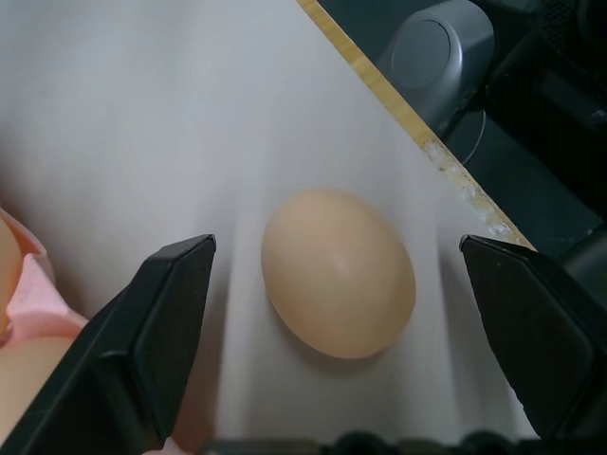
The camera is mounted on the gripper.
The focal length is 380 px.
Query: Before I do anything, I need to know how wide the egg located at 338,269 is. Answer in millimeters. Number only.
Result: 36
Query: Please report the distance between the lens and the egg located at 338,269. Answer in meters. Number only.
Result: 0.083
